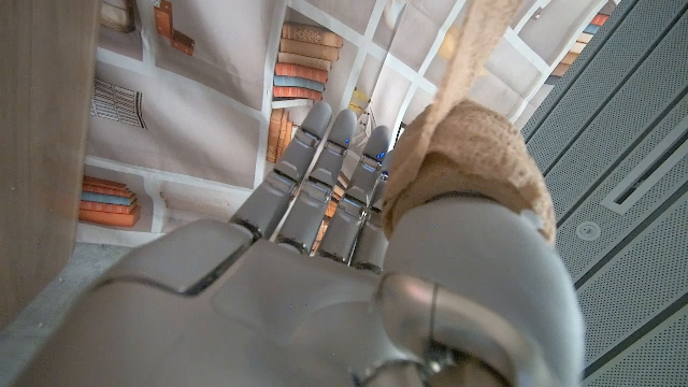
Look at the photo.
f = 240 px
Operator: Depth to the point at (158, 40), please.
Robot: about 390 mm
Operator: How much is the distance from the point at (152, 18) to the point at (158, 40)?
Robot: about 27 mm
Operator: Give the depth of the point at (152, 18) relative to the camera.
Robot: about 372 mm
